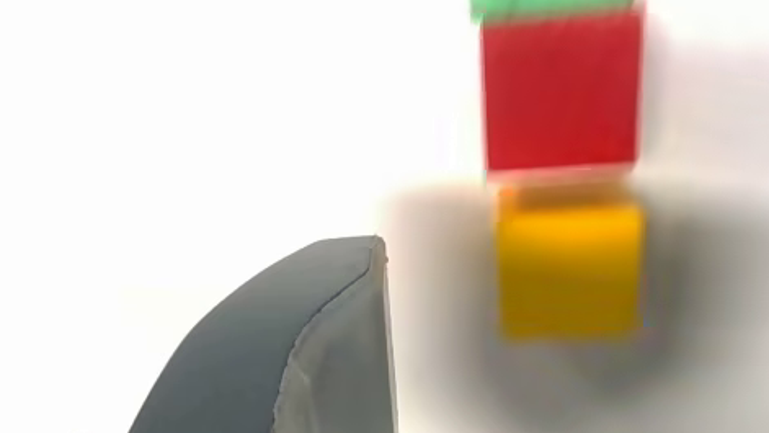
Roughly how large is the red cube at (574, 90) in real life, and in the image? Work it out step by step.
Real size ≈ 3.9 cm
Edges: (483, 95), (638, 87)
Size in the image = sqrt((638 - 483)^2 + (95 - 87)^2) = 155 px
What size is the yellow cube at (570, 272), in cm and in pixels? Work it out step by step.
Real size ≈ 4.5 cm
Edges: (570, 190), (570, 339)
Size in the image = 339 - 190 = 149 px
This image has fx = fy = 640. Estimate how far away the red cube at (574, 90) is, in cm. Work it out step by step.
Depth = focal length * real size / size in the image = 640 * 3.9 / 155 = 16.1 cm
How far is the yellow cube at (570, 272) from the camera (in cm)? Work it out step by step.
Depth = focal length * real size / size in the image = 640 * 4.5 / 149 = 19.3 cm
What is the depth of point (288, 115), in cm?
21.9
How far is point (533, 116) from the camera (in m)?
0.168
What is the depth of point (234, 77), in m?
0.217
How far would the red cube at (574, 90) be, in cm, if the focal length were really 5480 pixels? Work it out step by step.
Depth = focal length * real size / size in the image = 5480 * 3.9 / 155 = 137.9 cm
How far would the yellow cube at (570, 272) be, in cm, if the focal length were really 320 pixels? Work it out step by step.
Depth = focal length * real size / size in the image = 320 * 4.5 / 149 = 9.7 cm
